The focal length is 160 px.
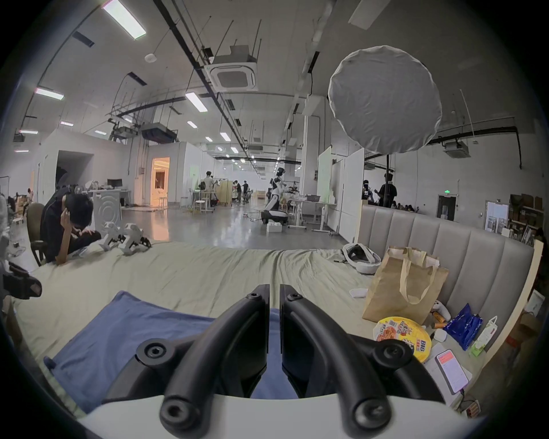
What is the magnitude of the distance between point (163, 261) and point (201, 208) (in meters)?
4.989

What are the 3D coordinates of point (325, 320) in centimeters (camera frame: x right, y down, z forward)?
(2.4, 4.7, 6.4)

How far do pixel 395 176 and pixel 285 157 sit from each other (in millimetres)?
5585

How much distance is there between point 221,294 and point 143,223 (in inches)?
174.69

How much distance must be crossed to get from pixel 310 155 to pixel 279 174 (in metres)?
2.155

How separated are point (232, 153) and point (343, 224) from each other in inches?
239.62

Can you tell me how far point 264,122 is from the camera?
642.6 cm

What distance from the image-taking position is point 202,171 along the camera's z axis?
6.957 meters

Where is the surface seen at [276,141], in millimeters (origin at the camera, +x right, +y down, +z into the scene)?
(112, -3678, 7117)

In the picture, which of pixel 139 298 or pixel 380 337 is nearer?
pixel 380 337

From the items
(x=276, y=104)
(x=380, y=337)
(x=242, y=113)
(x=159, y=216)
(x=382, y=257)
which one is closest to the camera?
(x=380, y=337)

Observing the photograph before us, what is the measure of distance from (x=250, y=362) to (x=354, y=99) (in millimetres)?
1319

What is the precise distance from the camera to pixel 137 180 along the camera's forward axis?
5344 millimetres

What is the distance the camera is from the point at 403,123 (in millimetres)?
758

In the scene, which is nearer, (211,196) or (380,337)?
(380,337)

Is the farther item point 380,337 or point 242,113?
point 242,113

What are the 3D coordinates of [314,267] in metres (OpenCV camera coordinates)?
(0.215, 0.254, 0.840)

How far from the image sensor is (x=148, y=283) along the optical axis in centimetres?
50.2

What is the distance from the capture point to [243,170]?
7037 mm

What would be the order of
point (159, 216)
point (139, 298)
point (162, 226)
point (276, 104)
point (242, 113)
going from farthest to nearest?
point (242, 113) → point (276, 104) → point (159, 216) → point (162, 226) → point (139, 298)

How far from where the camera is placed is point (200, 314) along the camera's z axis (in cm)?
41.9

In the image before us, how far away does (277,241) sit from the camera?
119.93 inches

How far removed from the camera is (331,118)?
5558 mm
